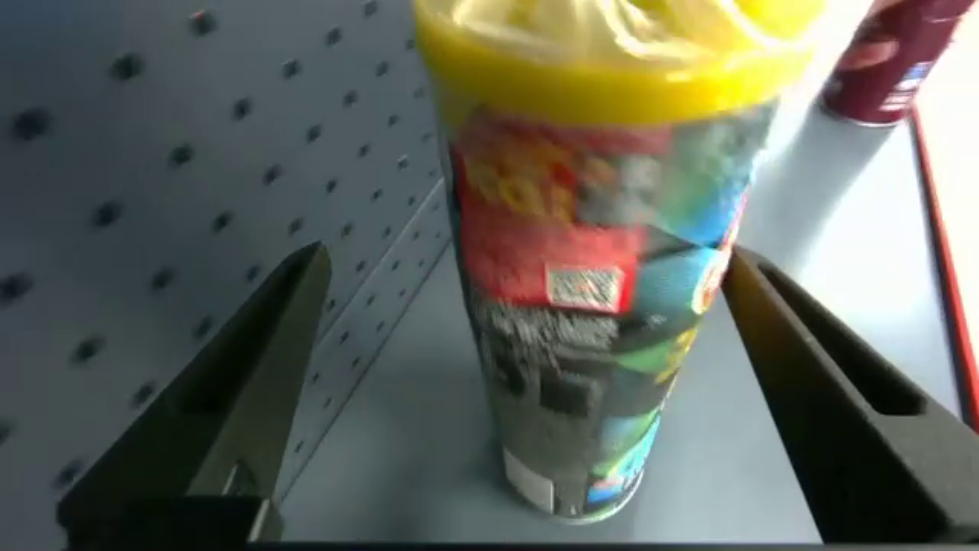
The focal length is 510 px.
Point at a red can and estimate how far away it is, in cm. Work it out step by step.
Location: (906, 31)
Edge pixels: (858, 29), (927, 71)
Size in the image = √((927 − 858)² + (71 − 29)²) = 81 px
Physical size ≈ 5.7 cm
Distance from the camera = focal length × physical size / size in the image = 510 × 5.7 / 81 = 35.9 cm
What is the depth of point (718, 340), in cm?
27.5
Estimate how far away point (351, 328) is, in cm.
24.9
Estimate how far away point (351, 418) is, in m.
0.26
